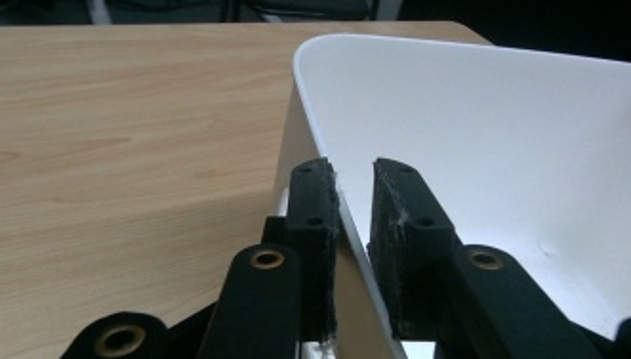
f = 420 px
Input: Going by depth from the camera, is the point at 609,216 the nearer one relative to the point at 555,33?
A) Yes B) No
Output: A
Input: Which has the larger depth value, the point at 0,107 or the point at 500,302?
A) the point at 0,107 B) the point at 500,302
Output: A
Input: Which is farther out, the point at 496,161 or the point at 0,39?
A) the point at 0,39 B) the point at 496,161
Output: A
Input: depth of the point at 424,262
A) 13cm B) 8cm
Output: B
